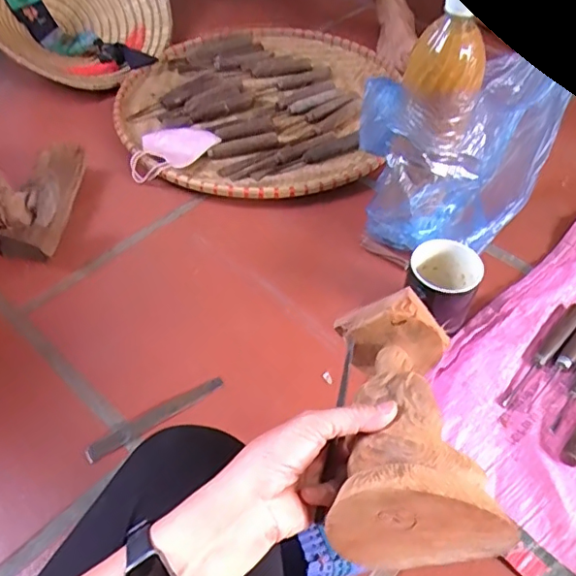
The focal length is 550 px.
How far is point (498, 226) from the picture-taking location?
0.704 m

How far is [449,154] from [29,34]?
0.944 metres

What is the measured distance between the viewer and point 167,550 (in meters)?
0.333

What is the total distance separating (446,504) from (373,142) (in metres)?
0.492

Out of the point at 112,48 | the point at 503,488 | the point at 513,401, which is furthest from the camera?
the point at 112,48

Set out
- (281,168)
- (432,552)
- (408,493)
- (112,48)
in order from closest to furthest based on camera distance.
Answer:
(408,493) → (432,552) → (281,168) → (112,48)

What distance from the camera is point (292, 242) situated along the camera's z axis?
2.550ft

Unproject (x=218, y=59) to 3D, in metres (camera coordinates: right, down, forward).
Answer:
(-0.138, -0.455, 1.101)

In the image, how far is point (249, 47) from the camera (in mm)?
1129

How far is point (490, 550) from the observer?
0.353m

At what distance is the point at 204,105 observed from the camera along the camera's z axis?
38.77 inches

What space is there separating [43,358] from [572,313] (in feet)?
2.150

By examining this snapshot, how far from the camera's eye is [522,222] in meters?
0.806

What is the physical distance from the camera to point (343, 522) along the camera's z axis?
362 mm

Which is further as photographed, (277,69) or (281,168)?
(277,69)

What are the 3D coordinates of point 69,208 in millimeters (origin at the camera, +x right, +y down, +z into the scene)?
(-307, -112, 777)

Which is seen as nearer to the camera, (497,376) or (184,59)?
(497,376)

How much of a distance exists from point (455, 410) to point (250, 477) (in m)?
0.320

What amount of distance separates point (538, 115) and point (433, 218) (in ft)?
0.621

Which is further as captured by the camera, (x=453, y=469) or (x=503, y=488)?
(x=503, y=488)

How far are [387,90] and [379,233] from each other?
0.599 ft

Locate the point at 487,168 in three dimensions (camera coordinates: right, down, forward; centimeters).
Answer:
(25.8, -15.5, 71.7)

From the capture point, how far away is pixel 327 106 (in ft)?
3.234
